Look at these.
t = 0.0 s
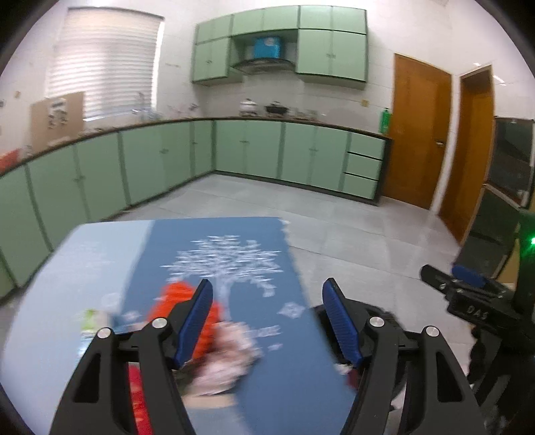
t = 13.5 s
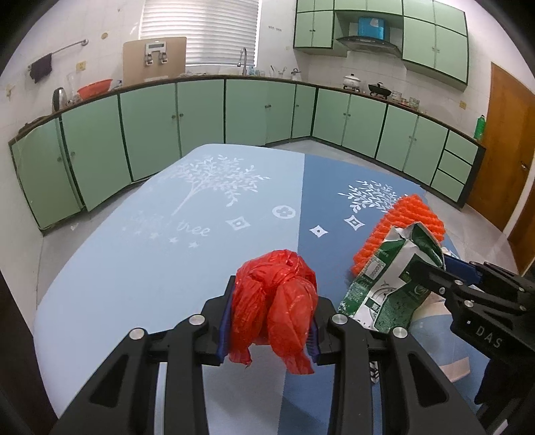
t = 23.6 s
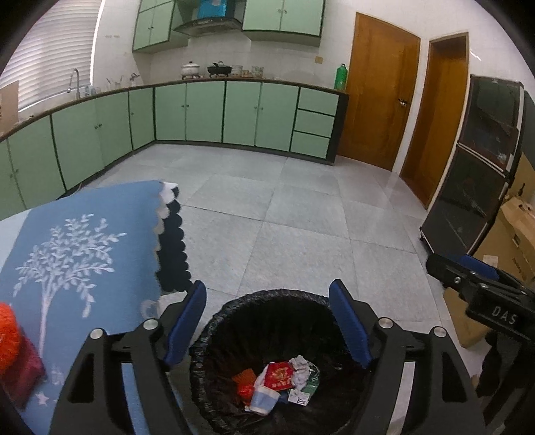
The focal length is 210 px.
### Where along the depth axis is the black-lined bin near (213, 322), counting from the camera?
Around 0.34 m

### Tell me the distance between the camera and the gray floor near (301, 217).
Around 1.16 m

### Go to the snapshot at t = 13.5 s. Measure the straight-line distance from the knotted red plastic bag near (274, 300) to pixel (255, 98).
Around 1.98 m

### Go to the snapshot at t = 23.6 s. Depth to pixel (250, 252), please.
Around 0.91 m

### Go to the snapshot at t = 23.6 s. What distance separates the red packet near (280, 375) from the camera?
Around 0.42 m

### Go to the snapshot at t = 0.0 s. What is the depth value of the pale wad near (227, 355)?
Around 0.19 m

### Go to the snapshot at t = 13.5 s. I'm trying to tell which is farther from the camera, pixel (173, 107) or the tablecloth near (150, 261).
Pixel (173, 107)

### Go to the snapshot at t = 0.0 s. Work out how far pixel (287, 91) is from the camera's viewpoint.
Around 2.27 m

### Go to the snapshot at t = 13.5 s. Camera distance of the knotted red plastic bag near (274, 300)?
Around 0.08 m

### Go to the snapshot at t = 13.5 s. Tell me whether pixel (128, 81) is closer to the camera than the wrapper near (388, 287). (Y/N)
N

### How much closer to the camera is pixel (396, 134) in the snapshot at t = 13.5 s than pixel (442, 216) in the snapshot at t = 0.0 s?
0.26 m

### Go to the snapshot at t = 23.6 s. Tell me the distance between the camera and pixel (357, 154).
Around 2.28 m

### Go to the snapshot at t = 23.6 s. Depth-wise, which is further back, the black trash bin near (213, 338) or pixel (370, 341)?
The black trash bin near (213, 338)

